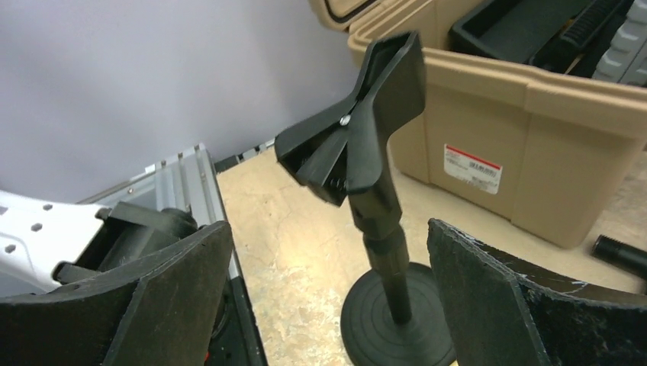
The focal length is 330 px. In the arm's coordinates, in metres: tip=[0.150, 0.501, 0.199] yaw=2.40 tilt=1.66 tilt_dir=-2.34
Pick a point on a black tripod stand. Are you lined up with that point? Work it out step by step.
Black tripod stand: pixel (331, 148)
Going straight down, the gripper lands at: (325, 246)
Error right in the picture: about 0.015 m
Error up in the picture: about 0.011 m
Picture right, in the arm's axes = (cos(yaw), sin(yaw)) = (cos(2.40), sin(2.40)) = (-0.737, 0.675)
Picture up, in the arm's axes = (-sin(yaw), cos(yaw)) = (-0.675, -0.737)
Move = error right * picture right + error up * picture up = 0.015 * (-0.737, 0.675) + 0.011 * (-0.675, -0.737) = (-0.018, 0.002) m
New position = tip + move = (0.150, 0.501) + (-0.018, 0.002) = (0.132, 0.503) m
Distance to move = sqrt((-0.018)^2 + 0.002^2) = 0.018 m
Lined up (within 0.02 m)? 0.018 < 0.02, so yes
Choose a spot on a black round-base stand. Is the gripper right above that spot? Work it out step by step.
Black round-base stand: pixel (383, 342)
Going straight down, the gripper lands at: (325, 246)
Error right in the picture: about 0.006 m
Error up in the picture: about 0.025 m, ignoring height (the point only appears below the landing spot because of the viewpoint)
Picture right, in the arm's axes = (cos(yaw), sin(yaw)) = (cos(2.40), sin(2.40)) = (-0.737, 0.675)
Picture up, in the arm's axes = (-sin(yaw), cos(yaw)) = (-0.675, -0.737)
Move = error right * picture right + error up * picture up = 0.006 * (-0.737, 0.675) + 0.025 * (-0.675, -0.737) = (-0.021, -0.014) m
New position = tip + move = (0.150, 0.501) + (-0.021, -0.014) = (0.129, 0.487) m
Distance to move = sqrt((-0.021)^2 + (-0.014)^2) = 0.025 m
Lined up (within 0.02 m)? 0.025 >= 0.02, so no
